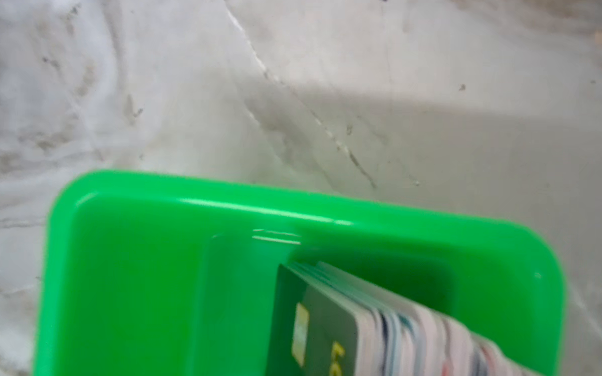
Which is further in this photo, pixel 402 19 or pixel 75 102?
pixel 75 102

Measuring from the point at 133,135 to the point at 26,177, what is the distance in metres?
0.04

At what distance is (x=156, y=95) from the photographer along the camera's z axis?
0.12 meters

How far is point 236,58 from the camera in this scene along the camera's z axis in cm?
11.5

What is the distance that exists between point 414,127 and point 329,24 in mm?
40

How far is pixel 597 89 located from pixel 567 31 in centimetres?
1.8

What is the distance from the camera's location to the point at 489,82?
0.312 feet

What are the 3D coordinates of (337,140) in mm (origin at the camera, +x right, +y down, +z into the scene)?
(12, -13, 104)

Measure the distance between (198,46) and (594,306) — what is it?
0.14 m

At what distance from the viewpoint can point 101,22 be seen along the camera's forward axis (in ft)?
0.42

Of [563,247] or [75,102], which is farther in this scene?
[75,102]

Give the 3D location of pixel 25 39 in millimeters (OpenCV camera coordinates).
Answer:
(-87, -44, 133)

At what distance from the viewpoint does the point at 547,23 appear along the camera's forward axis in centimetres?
9.3

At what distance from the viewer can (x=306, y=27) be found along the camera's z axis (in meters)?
0.11

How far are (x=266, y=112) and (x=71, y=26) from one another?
7.0 cm

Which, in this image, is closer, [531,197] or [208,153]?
[531,197]

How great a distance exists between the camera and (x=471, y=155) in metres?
0.09

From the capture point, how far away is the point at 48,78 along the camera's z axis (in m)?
0.13

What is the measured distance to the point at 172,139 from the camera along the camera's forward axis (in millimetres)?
117

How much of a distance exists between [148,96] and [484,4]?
0.352 ft

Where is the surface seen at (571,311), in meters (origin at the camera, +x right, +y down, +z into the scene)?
(0.077, 0.033, 0.082)
